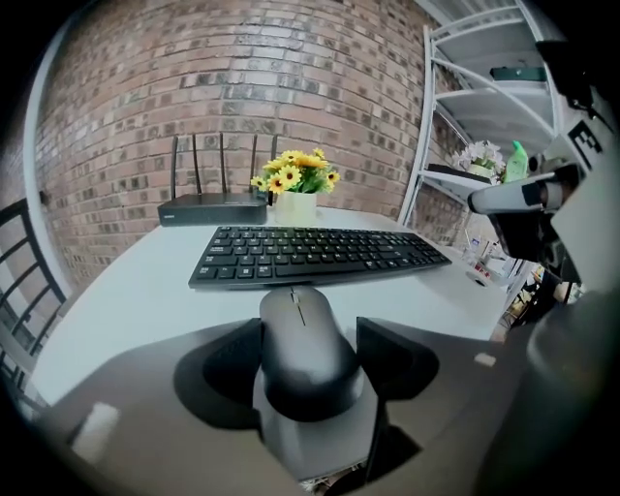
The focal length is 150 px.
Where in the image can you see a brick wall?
(291, 87)

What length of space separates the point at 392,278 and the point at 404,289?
0.024 metres

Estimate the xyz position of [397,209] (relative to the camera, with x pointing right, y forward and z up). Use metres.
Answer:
(0.467, 0.699, 0.197)

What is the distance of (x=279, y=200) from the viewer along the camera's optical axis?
31.7cm

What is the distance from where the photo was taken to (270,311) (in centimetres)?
9.8

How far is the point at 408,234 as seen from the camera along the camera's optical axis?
31.2cm

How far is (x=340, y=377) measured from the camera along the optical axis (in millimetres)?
62

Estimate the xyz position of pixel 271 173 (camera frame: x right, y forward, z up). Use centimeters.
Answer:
(-8.2, 29.2, 15.8)

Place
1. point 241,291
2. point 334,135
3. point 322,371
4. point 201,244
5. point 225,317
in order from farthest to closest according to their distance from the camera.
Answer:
point 334,135 > point 201,244 > point 241,291 > point 225,317 > point 322,371

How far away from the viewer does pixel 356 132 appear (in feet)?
1.559

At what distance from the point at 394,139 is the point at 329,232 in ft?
2.087

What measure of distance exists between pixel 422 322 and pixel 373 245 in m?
0.136

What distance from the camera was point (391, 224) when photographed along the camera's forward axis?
53.2 cm

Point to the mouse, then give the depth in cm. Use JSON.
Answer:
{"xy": [301, 334], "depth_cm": 8.0}

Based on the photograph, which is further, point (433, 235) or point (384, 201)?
point (433, 235)

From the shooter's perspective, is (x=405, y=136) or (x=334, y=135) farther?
(x=405, y=136)

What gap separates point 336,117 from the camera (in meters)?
0.434

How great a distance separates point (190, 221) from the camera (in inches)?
10.09
